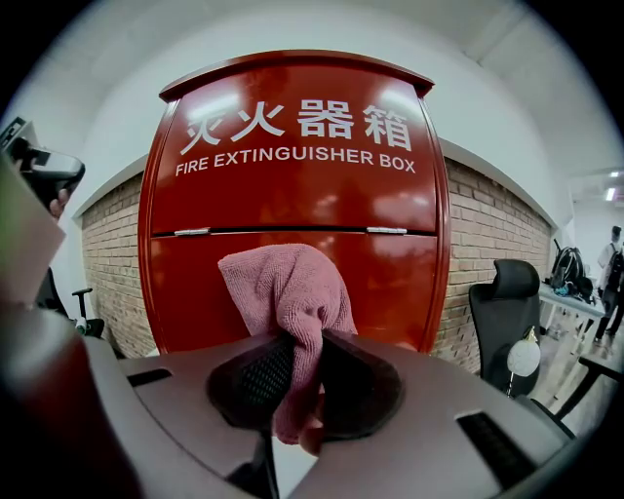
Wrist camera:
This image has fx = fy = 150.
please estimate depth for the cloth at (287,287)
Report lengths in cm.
About 10.0 cm.
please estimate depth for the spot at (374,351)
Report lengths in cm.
About 6.6 cm.
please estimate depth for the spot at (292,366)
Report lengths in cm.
About 9.0 cm.
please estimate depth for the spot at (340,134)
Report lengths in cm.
About 10.0 cm.
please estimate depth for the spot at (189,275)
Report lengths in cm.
About 10.7 cm.
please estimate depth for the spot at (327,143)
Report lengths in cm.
About 10.0 cm.
